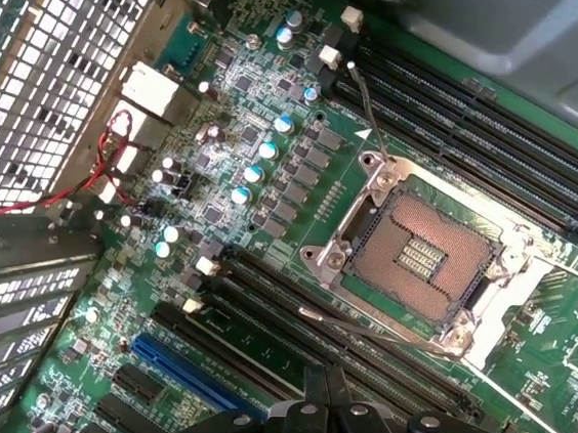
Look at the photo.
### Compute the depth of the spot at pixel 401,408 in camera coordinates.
Roughly 19.9 centimeters.

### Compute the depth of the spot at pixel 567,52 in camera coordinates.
Roughly 14.9 centimeters.

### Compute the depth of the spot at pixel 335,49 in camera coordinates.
Roughly 18.6 centimeters.

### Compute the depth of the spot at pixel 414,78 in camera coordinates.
Roughly 19.9 centimeters.

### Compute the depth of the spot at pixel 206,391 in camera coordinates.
Roughly 20.4 centimeters.

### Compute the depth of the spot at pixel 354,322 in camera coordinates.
Roughly 20.0 centimeters.

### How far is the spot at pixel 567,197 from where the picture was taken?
Roughly 18.8 centimeters.

